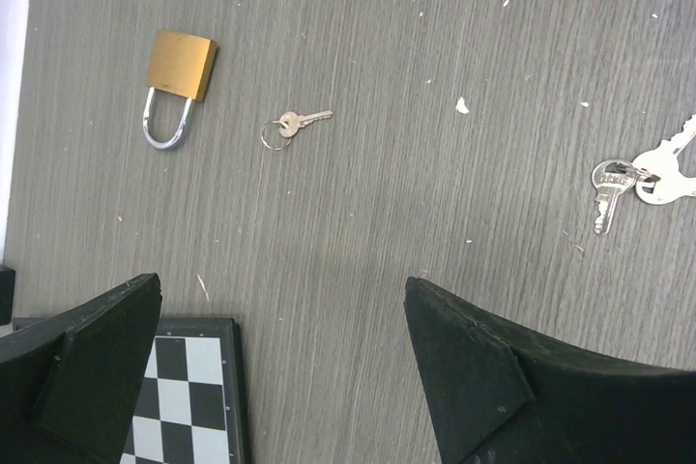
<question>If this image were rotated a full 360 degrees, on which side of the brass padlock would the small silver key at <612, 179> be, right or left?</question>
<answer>right</answer>
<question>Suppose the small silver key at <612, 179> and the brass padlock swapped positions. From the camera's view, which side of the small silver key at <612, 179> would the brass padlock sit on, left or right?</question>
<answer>right</answer>
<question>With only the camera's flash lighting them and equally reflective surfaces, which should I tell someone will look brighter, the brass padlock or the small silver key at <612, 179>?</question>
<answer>the small silver key</answer>
